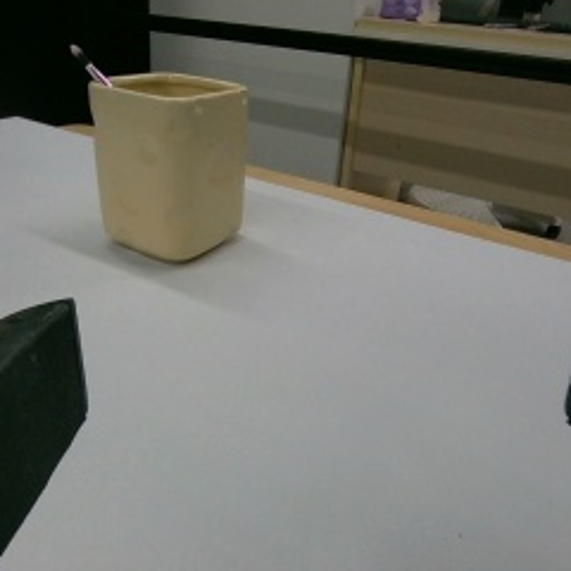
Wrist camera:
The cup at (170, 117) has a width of 0.095 m.
